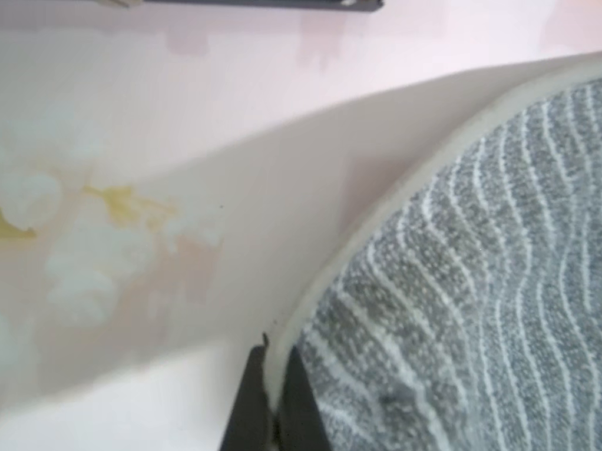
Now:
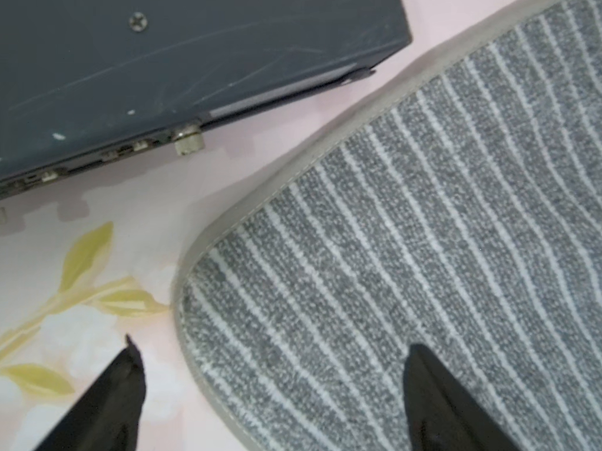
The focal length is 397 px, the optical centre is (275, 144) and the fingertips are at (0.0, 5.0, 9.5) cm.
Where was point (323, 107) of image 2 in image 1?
[307, 30]
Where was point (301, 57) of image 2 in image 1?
out of view
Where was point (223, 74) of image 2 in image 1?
out of view
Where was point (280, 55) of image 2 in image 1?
out of view
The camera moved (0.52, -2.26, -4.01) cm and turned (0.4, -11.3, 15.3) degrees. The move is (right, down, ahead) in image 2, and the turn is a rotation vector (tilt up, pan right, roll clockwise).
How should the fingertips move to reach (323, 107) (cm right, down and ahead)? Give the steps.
Same point in image 1: (307, 30)
Lens distortion: small
Without the rotation = (307, 30) rotated by (-0.4, 11.3, -15.3) degrees = (355, 15)
Disparity in y = 15 − 107 = -92 px
Pixels from centre = 15 − 144 = -129 px
Depth = (focal length × move down − pixels from centre × move ahead) / disparity = (397 × (-2.26) − (-129) × (-4.01)) / (-92) = (-897.22 − 517.29) / (-92) = -1414.51 / (-92) = 15.4 cm
Right of the camera = (x − centre x) × depth / focal length = (323 − 275) × 15.4 / 397 = 1.9 cm
Down from the camera = (y − centre y) × depth / focal length = (107 − 144) × 15.4 / 397 = -1.4 cm
Offset = (right, down, depth) − fingertips = (1.9, -1.4, 15.4) − (0.0, 5.0, 9.5) = (1.9, -6.4, 5.9) cm
If I closed now, would that point be between the fingertips? no
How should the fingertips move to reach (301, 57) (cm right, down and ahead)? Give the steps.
Same point in image 1: out of view, so can't triangulate
Estimated depth ≈ 11.4 cm
Right of the camera = (x − centre x) × depth / focal length = (301 − 275) × 11.4 / 397 = 0.7 cm
Down from the camera = (y − centre y) × depth / focal length = (57 − 144) × 11.4 / 397 = -2.5 cm
Offset = (right, down, depth) − fingertips = (0.7, -2.5, 11.4) − (0.0, 5.0, 9.5) = (0.7, -7.5, 1.9) cm
If I closed now, would that point be between the fingertips? no
